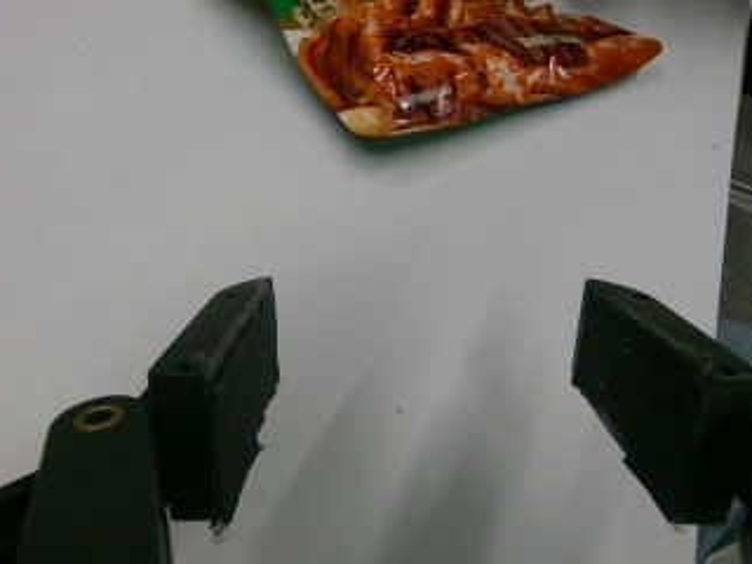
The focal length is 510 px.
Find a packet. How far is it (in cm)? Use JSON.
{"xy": [419, 64], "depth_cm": 20.5}
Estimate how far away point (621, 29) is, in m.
0.25
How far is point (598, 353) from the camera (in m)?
0.09
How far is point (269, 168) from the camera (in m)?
0.18
